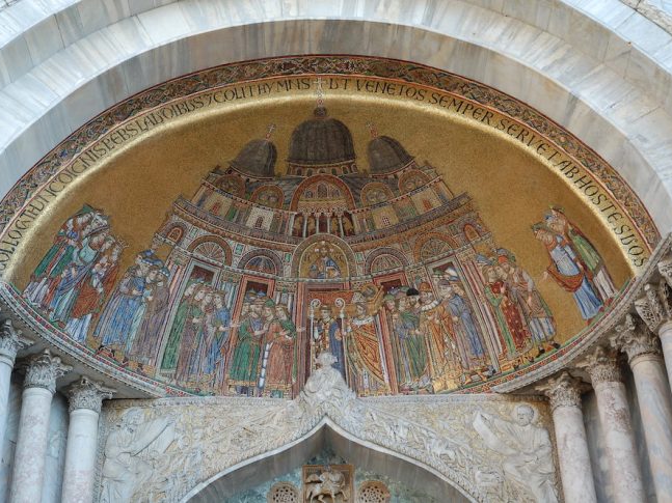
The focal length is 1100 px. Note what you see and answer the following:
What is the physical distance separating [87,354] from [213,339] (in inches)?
57.7

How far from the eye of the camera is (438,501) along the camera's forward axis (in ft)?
36.9

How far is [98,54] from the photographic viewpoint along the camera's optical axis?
1024 cm

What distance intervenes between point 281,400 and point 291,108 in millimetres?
3044

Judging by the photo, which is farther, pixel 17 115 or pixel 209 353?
pixel 209 353

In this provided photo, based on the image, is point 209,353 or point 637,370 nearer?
point 637,370

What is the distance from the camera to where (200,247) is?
1161 cm

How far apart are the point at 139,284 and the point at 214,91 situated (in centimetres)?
214

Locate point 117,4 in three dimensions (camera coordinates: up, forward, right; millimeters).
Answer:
(2323, 10324, -2050)

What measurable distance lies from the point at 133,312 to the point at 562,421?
14.7ft

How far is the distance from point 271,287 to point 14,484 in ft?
11.3

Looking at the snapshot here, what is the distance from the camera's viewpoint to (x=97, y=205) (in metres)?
10.7

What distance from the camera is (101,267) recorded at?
36.0ft

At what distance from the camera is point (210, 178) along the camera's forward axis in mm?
11281

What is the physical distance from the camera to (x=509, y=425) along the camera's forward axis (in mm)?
11183

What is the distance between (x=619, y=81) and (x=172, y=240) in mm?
4722

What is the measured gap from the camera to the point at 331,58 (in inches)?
429

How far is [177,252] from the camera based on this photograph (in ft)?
37.7

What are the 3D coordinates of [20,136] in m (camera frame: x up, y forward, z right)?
(1.01, 9.63, -2.77)

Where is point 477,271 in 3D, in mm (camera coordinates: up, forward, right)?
(-207, 11525, 1479)
